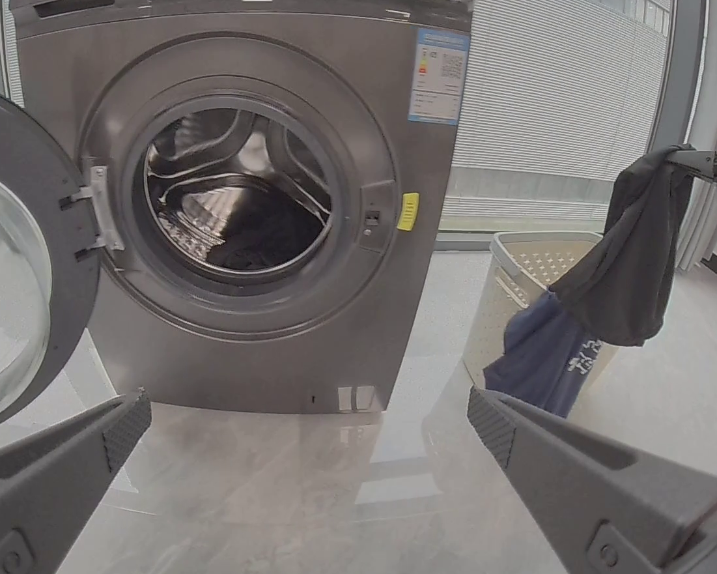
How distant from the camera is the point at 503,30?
3.230 feet

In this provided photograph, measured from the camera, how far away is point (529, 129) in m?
1.24

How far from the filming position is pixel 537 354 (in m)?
0.58

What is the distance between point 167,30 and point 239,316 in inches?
16.55

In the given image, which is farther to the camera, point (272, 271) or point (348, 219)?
point (272, 271)

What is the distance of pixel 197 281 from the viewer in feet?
1.64

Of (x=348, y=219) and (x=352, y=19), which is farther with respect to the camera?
(x=348, y=219)

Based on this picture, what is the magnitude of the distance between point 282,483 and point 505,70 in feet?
4.72

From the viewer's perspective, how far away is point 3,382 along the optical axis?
10.94 inches

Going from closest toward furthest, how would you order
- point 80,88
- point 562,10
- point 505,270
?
point 80,88 → point 505,270 → point 562,10

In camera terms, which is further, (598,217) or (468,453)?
(598,217)

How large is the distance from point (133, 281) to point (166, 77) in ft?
1.05

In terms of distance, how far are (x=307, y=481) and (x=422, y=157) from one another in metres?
0.59

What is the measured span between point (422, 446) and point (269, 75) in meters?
0.72

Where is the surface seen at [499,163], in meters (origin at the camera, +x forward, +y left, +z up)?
(1.307, -0.597, 0.485)

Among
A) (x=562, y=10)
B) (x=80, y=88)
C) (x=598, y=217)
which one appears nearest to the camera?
(x=80, y=88)

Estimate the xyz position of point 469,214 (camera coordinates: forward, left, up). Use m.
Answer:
(1.426, -0.485, 0.298)

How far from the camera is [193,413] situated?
66.6cm

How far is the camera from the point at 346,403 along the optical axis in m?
0.70

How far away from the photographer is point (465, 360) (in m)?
0.88

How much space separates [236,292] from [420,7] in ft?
1.55

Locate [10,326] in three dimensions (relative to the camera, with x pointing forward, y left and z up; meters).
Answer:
(0.289, 0.422, -0.072)

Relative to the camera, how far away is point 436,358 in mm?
911
